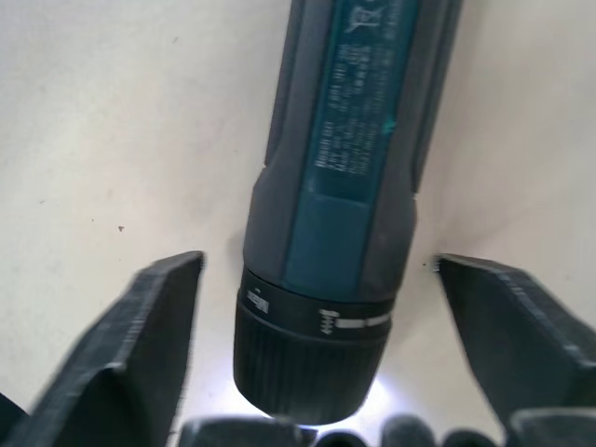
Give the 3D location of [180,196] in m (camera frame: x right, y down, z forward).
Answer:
(-0.035, -0.007, 0.108)

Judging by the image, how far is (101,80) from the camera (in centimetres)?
10.6

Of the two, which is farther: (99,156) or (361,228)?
(99,156)

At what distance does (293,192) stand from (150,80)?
0.061m

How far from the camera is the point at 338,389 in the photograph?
0.084m

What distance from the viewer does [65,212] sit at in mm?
117

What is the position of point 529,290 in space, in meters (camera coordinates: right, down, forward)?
(0.045, 0.014, 0.071)

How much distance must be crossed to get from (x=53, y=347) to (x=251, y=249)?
0.318 feet

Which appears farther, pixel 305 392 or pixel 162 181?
pixel 162 181

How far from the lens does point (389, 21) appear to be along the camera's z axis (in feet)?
0.211

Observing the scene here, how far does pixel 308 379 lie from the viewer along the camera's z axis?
8.2 cm

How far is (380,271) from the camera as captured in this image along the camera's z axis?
3.00 inches

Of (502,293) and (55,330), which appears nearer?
(502,293)

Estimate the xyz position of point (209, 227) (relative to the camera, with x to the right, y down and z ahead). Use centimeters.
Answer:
(-2.6, 0.2, 10.7)

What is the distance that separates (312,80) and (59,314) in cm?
11.9

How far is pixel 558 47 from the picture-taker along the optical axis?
0.082m

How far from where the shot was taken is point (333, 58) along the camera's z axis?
0.067m

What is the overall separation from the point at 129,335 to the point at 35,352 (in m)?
0.099

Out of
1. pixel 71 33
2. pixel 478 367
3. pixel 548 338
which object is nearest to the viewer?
pixel 548 338

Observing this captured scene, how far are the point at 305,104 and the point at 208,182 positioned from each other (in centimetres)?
4.6

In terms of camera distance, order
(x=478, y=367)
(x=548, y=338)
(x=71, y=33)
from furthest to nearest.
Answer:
(x=71, y=33) > (x=478, y=367) > (x=548, y=338)

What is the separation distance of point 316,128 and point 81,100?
82 millimetres

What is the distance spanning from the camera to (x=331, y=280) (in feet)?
0.245
